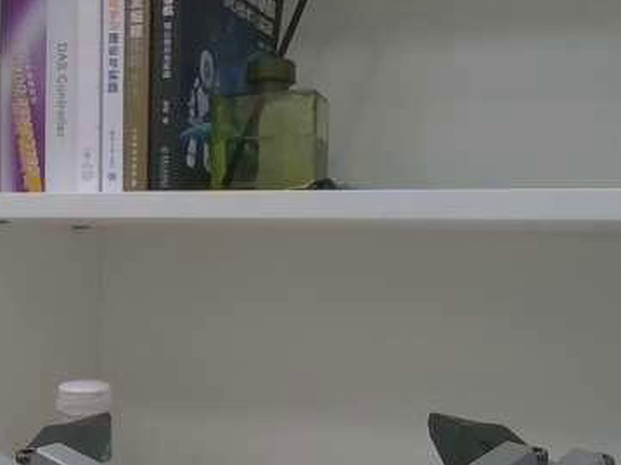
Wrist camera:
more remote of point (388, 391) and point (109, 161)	point (388, 391)
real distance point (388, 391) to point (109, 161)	0.34 metres
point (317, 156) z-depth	0.55 metres
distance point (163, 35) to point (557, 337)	0.42 metres
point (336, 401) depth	0.66 metres
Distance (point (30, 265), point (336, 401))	0.31 metres
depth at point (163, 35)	0.50 metres
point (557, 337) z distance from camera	0.63 metres
